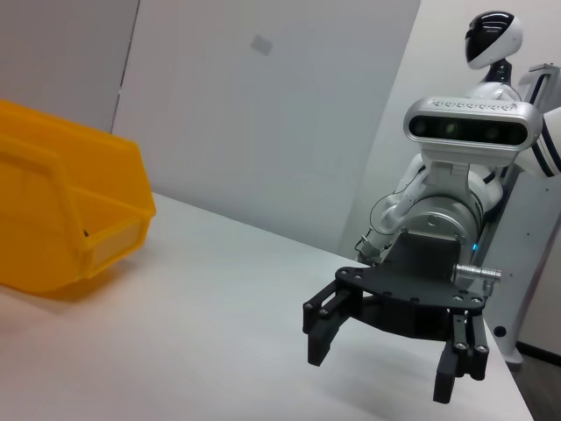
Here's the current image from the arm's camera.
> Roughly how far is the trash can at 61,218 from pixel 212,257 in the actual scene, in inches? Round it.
approx 10 inches
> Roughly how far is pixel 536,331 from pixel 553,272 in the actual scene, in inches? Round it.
approx 13 inches
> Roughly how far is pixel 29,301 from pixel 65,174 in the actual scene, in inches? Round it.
approx 4 inches
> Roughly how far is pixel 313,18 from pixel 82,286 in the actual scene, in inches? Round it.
approx 20 inches
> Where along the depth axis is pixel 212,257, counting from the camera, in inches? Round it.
Roughly 25 inches.
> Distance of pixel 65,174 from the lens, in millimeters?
Approximately 393 millimeters.
